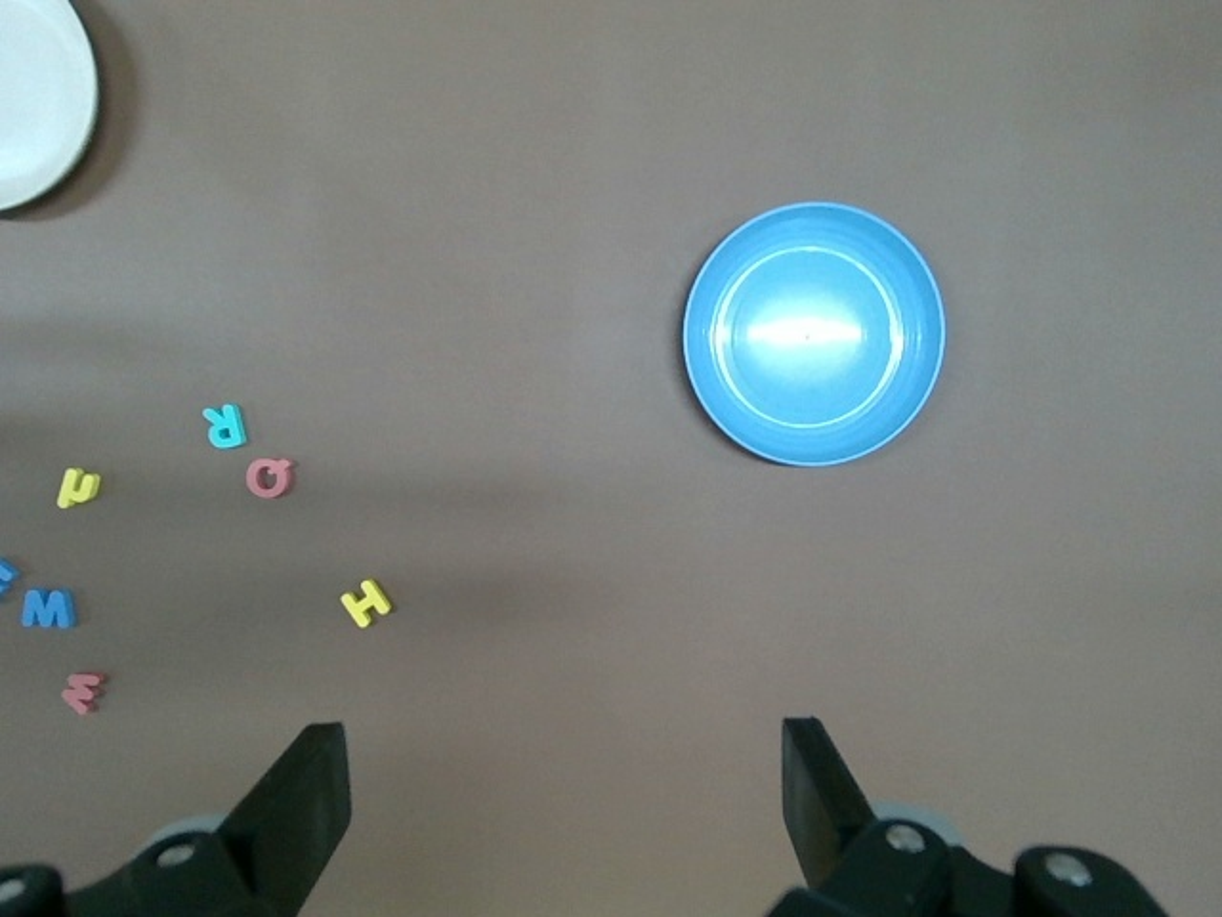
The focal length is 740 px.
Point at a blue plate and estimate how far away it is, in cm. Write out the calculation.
Position in the image: (812, 323)
Opposite edges: (814, 203), (814, 465)
Size in the image = 465 - 203 = 262 px
Actual size ≈ 19.7 cm
Depth = focal length · actual size / size in the image = 740 · 19.7 / 262 = 55.6 cm
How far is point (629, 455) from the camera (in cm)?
59.1
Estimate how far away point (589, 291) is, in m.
0.58
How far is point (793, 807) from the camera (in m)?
0.14
